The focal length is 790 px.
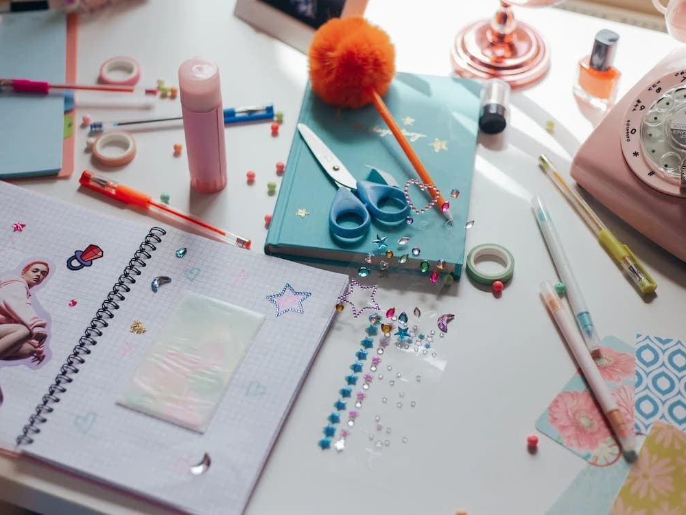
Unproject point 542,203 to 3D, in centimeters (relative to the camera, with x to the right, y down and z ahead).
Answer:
(22, -6, 89)

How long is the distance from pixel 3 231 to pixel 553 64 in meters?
0.72

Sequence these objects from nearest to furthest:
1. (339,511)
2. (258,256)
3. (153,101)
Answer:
(339,511), (258,256), (153,101)

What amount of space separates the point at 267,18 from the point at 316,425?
2.01 feet

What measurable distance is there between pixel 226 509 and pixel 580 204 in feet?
1.69

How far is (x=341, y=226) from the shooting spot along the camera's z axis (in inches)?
33.2

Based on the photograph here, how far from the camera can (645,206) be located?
0.85 metres

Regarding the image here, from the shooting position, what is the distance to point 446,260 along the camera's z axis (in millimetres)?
823

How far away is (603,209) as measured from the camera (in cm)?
89

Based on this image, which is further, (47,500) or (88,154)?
(88,154)

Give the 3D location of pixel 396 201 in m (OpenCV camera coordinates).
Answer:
(0.06, -0.06, 0.88)

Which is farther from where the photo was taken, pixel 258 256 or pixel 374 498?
pixel 258 256

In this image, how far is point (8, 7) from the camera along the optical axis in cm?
109

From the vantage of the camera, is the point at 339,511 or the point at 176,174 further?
the point at 176,174

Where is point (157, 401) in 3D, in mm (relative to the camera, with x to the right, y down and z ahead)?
(-169, 131, 719)

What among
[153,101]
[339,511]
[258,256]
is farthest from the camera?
[153,101]

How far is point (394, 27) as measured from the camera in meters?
1.11

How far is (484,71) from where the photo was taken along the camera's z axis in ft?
3.41

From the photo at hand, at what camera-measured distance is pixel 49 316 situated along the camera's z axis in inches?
30.7

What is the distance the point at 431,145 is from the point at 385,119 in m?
0.06

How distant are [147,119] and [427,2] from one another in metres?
0.45

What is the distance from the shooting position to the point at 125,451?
2.26 feet

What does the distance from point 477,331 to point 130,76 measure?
0.56 metres
